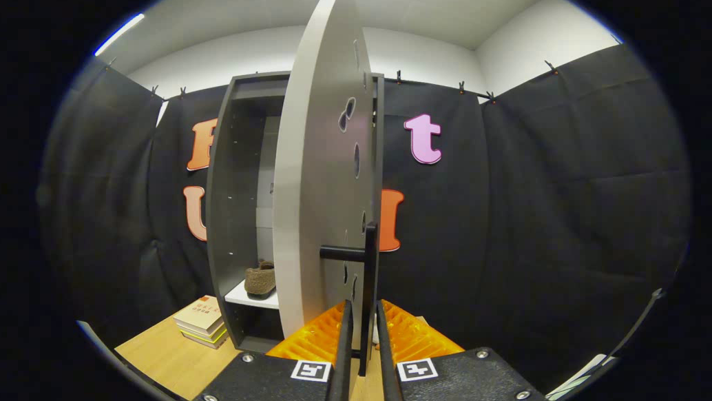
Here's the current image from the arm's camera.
Camera-wise, the surface at (222, 78) or the fuzzy brown shoe at (261, 280), which is closer?
Options: the surface at (222, 78) | the fuzzy brown shoe at (261, 280)
the fuzzy brown shoe at (261, 280)
What's the camera's distance to the surface at (540, 143)?
Options: 76 centimetres | 46 centimetres
76 centimetres
what is distance of the surface at (428, 198) to the camera
Options: 248 centimetres | 62 centimetres | 157 centimetres | 99 centimetres
99 centimetres
How much greater is the camera distance to the surface at (427, 58) than to the surface at (452, 183)?
Options: 47 centimetres | 12 centimetres | 93 centimetres | 23 centimetres
47 centimetres
Can you tell me which is farther away, the surface at (507, 145) or the surface at (514, 306)?
Options: the surface at (507, 145) | the surface at (514, 306)
the surface at (507, 145)
Report the point-to-point distance between the fuzzy brown shoe at (261, 280) and the surface at (514, 306).
Options: 70 centimetres | 179 centimetres | 112 centimetres
112 centimetres
